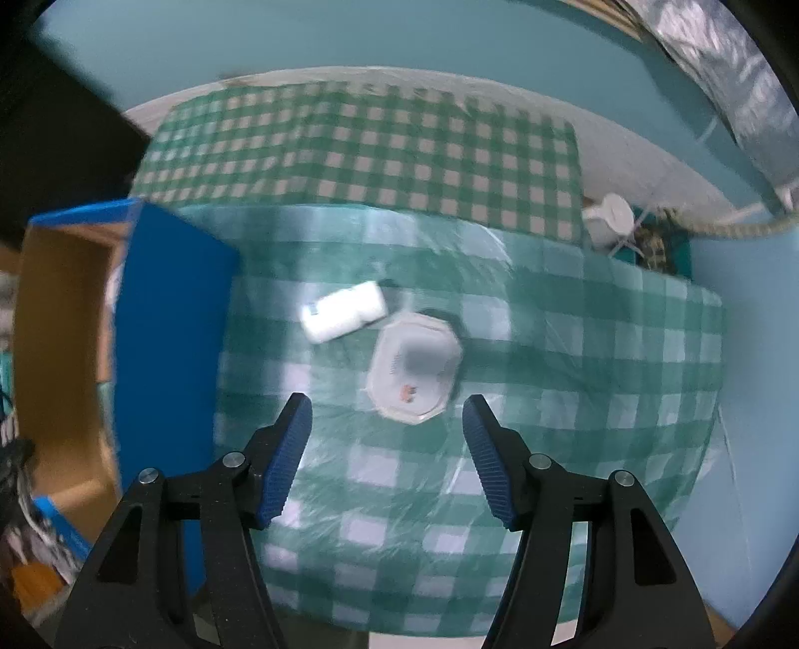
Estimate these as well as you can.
**Question:** In the real world, how wide is the white octagonal container? Report lengths in cm. Round it.
**Answer:** 5

**Question:** Not the length, the width: how wide is the small white packet? Report lengths in cm. Round it.
**Answer:** 3

**Question:** Given the white cup and the white octagonal container, return the one closer to the camera.
**Answer:** white octagonal container

**Question:** What's the camera's distance to the green checked cloth? Report lengths in cm. Round it.
**Answer:** 20

**Question:** What's the real length of the small white packet, longest dimension? Report lengths in cm. Round it.
**Answer:** 5

